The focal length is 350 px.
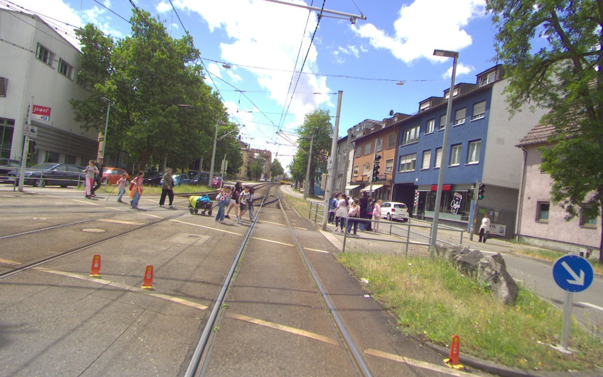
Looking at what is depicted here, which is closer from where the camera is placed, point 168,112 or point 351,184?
point 168,112

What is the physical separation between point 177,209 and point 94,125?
3517 cm

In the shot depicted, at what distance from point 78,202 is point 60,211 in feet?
10.6

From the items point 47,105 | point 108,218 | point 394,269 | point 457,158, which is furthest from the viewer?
point 47,105

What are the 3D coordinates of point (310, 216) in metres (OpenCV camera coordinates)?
(0.51, 1.49, 19.23)

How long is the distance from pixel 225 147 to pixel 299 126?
17.0 metres

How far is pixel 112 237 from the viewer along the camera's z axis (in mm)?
8020

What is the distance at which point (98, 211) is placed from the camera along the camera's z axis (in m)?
12.1

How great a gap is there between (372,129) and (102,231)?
1698 inches

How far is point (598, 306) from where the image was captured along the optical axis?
664cm

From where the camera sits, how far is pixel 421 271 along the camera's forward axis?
6.70m

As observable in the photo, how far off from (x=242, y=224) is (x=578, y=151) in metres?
11.8

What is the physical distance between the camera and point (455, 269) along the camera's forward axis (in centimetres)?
667

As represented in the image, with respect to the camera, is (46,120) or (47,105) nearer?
(46,120)

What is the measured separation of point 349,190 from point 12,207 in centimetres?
4511

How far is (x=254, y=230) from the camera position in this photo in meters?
12.0

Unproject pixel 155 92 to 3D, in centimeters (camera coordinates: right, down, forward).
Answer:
(-1564, -991, 3841)

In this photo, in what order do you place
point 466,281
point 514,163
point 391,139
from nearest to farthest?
1. point 466,281
2. point 514,163
3. point 391,139

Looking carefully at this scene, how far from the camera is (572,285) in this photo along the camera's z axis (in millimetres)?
3821

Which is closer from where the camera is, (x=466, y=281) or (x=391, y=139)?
(x=466, y=281)

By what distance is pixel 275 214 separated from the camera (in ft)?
62.3

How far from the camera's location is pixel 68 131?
37.9m

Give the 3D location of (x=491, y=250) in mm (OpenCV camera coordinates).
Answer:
(8522, 2660, 15427)
